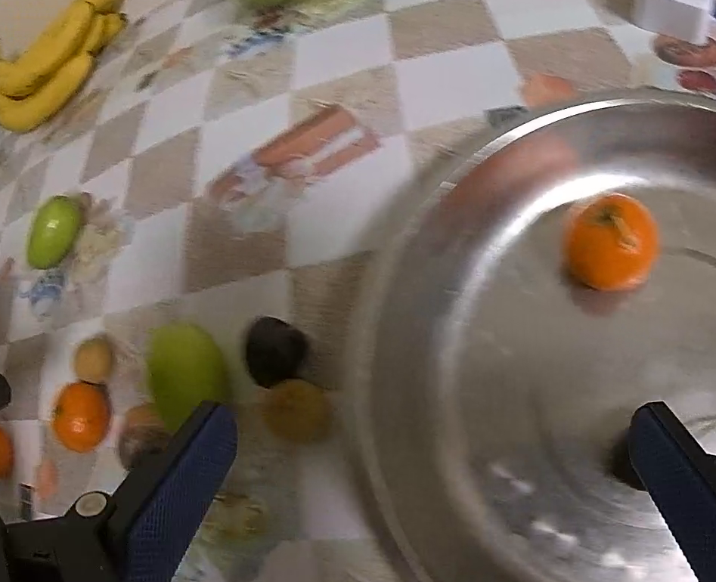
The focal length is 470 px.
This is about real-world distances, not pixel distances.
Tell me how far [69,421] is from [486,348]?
20.9 centimetres

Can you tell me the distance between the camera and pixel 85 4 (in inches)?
14.45

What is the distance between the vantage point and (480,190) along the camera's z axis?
0.177 meters

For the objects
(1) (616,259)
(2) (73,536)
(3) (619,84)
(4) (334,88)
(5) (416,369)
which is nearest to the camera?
(2) (73,536)

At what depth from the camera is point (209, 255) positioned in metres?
0.242

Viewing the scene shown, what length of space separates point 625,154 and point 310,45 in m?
0.219

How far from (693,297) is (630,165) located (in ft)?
0.213

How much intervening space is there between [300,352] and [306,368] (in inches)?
0.60

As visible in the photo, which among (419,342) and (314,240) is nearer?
(419,342)

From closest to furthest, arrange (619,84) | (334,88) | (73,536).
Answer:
(73,536) → (619,84) → (334,88)

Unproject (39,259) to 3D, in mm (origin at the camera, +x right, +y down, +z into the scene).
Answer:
(-232, -19, 277)

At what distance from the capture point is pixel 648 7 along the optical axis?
0.194m

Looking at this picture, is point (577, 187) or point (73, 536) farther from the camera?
point (577, 187)

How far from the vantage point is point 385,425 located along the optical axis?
6.00 inches

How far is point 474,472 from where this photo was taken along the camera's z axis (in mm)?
158

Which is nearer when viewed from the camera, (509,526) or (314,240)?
(509,526)

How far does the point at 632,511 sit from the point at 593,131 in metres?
0.154

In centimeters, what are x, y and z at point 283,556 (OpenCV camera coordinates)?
(-3.5, 11.0, 17.0)

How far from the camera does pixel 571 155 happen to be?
175 mm

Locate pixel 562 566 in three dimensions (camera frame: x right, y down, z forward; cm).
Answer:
(6.9, 10.1, 13.4)

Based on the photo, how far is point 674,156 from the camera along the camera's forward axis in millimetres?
163

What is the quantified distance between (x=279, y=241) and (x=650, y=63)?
0.226m

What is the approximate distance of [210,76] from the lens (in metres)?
0.311
